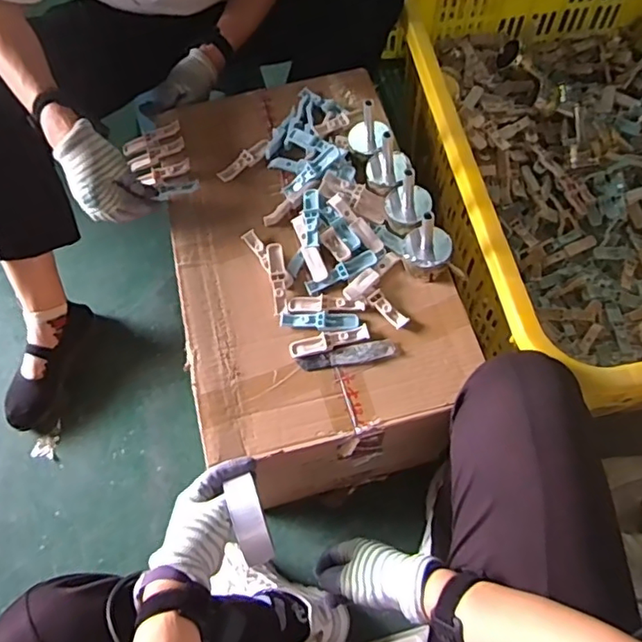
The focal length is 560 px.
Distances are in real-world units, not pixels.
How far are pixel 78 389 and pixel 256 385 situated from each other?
1.541 ft

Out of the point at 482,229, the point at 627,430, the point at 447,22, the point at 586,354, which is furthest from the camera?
the point at 627,430

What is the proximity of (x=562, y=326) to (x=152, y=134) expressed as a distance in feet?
2.402

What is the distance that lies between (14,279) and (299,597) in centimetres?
67.0

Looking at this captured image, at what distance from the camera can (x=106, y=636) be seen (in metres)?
0.500

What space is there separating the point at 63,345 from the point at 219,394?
47.9cm

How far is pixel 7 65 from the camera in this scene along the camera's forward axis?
2.367 ft

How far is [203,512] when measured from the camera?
1.839ft

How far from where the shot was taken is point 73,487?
0.944 metres

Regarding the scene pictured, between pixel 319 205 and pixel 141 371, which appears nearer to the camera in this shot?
pixel 319 205

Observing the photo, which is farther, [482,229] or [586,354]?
[586,354]

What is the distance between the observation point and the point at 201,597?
51.0cm

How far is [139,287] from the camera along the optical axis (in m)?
1.116

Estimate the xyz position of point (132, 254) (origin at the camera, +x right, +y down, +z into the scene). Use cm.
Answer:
(-39.4, -13.8, 116.6)

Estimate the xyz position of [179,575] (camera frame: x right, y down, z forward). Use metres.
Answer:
(-0.131, 0.237, 0.520)

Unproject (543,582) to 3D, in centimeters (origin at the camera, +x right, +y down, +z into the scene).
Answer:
(20.5, 24.0, 51.4)

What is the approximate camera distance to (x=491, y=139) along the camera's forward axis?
0.951 metres

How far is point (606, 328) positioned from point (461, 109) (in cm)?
44.2

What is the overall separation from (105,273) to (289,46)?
1.824 feet

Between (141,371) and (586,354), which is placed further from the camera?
(141,371)

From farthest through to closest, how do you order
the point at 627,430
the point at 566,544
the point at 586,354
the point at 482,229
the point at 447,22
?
the point at 627,430, the point at 447,22, the point at 586,354, the point at 482,229, the point at 566,544

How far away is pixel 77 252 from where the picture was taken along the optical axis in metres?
1.129

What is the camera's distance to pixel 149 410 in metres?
0.999
